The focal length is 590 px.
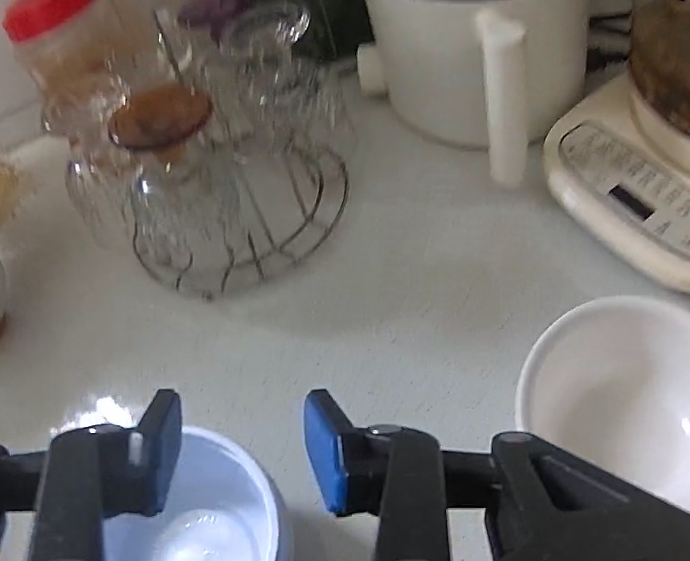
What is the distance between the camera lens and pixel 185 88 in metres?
0.318

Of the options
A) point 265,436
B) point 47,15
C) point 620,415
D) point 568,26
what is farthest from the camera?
point 47,15

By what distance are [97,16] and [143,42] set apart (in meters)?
0.097

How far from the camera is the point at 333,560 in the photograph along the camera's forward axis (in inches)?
11.03

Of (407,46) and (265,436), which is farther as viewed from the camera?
(407,46)

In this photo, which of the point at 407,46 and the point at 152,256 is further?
the point at 152,256

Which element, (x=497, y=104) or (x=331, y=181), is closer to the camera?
(x=497, y=104)

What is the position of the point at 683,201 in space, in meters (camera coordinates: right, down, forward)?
(0.215, -0.046, 0.329)

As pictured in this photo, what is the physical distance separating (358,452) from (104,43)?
47.2cm

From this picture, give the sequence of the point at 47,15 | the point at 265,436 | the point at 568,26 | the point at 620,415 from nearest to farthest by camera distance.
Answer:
1. the point at 620,415
2. the point at 265,436
3. the point at 568,26
4. the point at 47,15

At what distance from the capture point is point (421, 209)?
1.353ft

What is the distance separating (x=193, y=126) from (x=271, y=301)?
13.4cm

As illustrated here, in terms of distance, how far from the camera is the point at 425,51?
0.382 metres

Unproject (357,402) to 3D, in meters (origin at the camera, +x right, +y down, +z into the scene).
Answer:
(0.008, 0.069, 0.333)

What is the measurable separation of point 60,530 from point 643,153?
0.395 m

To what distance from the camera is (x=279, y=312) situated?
38.1 cm

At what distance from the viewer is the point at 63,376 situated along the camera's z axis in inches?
14.90

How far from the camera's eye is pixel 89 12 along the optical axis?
431 mm

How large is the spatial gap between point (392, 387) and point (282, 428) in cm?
6.6

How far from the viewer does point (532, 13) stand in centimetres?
33.5

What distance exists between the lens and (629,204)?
0.337 m

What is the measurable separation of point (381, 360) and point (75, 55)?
1.177 ft

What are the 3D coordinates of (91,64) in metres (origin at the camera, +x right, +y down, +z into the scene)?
(-0.216, -0.189, 0.458)
